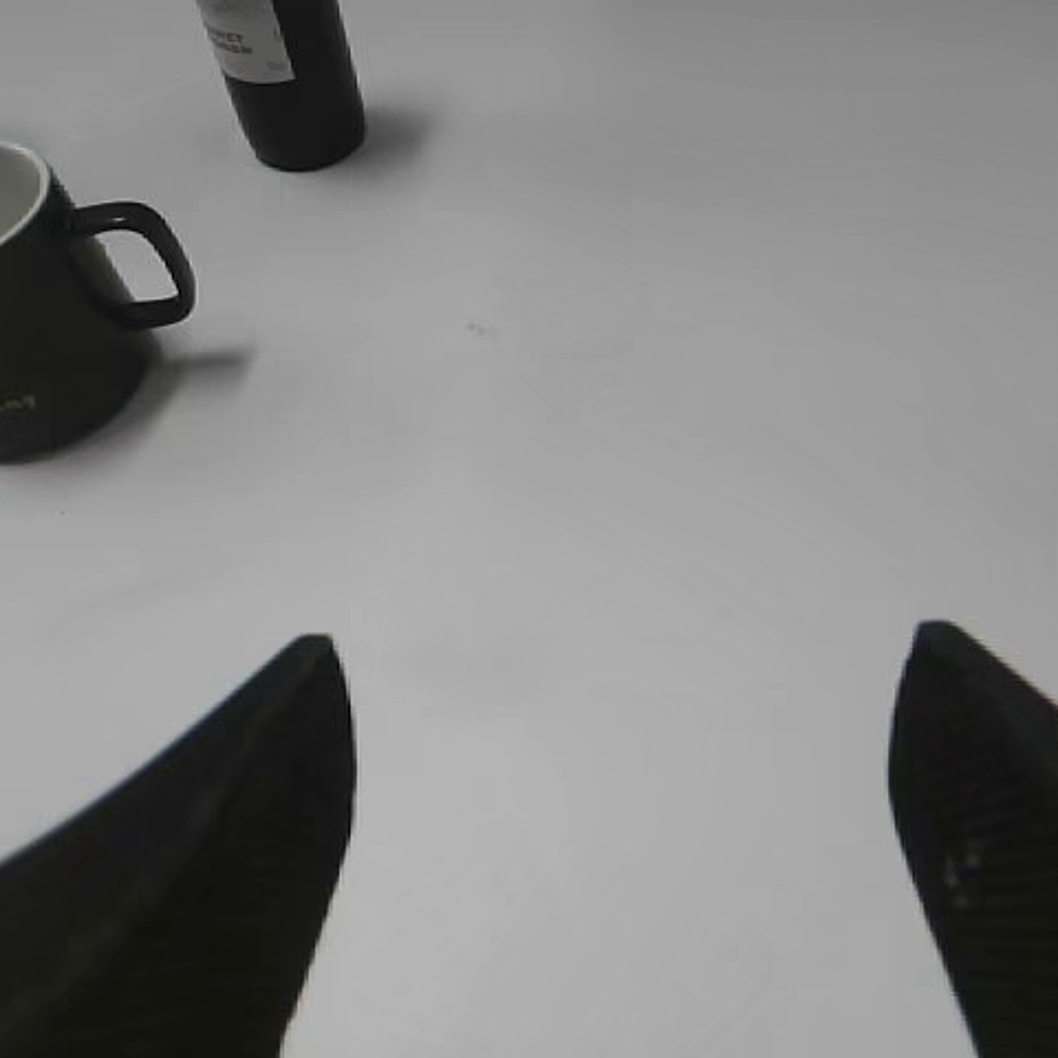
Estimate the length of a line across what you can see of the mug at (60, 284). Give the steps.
Actual size ≈ 9.7 cm
Edge pixels: (60, 186), (60, 446)
Size in pixels = 446 - 186 = 260 px
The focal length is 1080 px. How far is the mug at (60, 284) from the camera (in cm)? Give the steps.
Depth = focal length * actual size / size in pixels = 1080 * 9.7 / 260 = 40.3 cm
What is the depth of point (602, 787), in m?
0.330
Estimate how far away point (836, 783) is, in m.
0.329
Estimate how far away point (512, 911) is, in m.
0.309
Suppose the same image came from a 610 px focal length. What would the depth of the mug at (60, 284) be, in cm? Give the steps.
Depth = focal length * actual size / size in pixels = 610 * 9.7 / 260 = 22.8 cm
